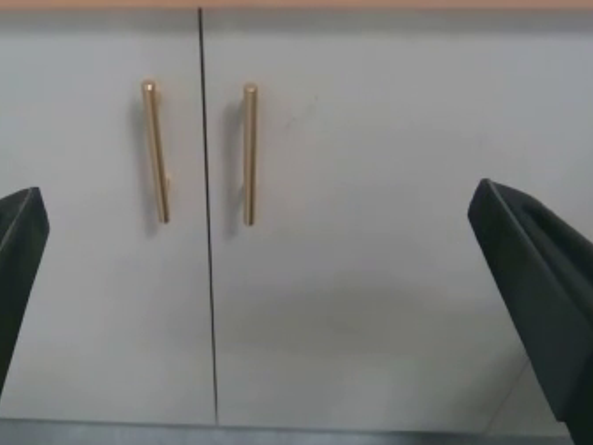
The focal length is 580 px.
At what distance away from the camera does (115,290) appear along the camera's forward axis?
570 millimetres

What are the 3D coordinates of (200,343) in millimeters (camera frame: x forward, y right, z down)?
(638, -109, 135)

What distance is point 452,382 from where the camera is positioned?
723 mm

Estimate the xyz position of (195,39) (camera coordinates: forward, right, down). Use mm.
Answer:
(393, -70, -125)

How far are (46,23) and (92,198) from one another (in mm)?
158

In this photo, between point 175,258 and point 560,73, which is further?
point 175,258

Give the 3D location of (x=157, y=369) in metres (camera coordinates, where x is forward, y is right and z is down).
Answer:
(0.672, -0.165, 0.175)

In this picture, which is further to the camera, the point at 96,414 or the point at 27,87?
the point at 96,414

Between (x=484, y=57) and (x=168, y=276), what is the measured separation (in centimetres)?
33.3

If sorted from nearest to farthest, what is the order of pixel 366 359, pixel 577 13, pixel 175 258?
1. pixel 577 13
2. pixel 175 258
3. pixel 366 359

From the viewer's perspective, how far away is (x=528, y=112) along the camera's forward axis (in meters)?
0.458

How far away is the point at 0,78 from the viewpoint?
40.2 cm

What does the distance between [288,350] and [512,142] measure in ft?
1.063

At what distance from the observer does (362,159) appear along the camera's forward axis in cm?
47.6

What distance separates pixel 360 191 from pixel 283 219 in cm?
7.1

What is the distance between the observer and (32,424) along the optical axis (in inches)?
32.95

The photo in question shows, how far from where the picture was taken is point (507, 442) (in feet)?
3.011

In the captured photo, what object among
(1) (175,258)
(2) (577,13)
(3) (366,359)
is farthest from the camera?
(3) (366,359)

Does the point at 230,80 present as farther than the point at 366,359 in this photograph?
No

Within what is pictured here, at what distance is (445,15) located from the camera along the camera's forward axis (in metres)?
0.397

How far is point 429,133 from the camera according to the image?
46.3 centimetres

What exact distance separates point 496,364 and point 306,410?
0.774 feet

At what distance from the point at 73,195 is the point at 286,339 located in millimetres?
285
